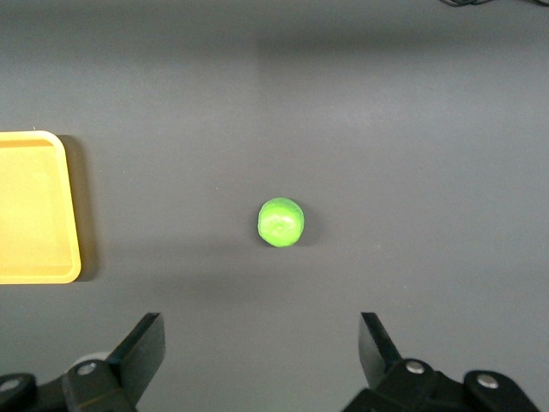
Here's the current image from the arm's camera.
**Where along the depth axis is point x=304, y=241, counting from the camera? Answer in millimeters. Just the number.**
573

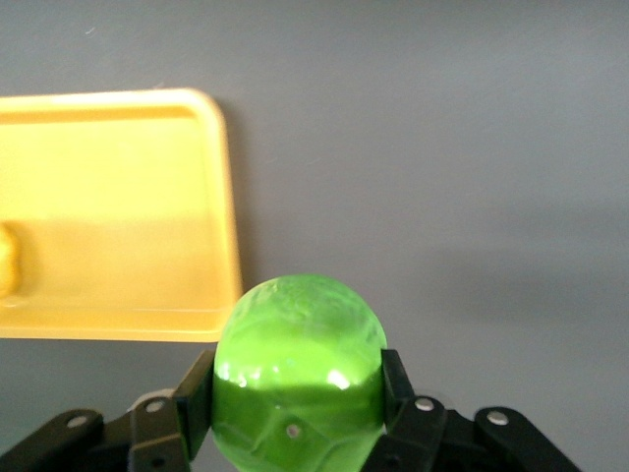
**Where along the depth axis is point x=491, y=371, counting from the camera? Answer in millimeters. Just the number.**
434

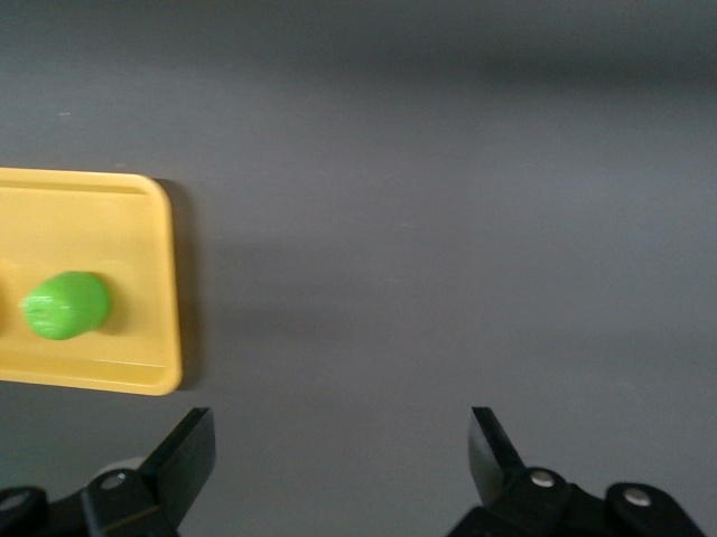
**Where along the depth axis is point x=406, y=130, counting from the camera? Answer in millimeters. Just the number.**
447

